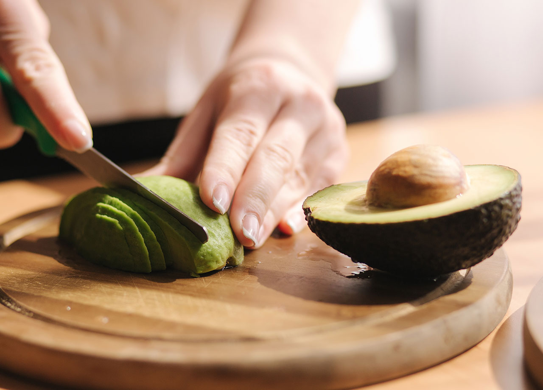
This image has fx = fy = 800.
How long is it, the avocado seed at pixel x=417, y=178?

3.8 cm or so.

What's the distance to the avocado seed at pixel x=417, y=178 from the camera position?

Roughly 30.5 cm from the viewpoint.

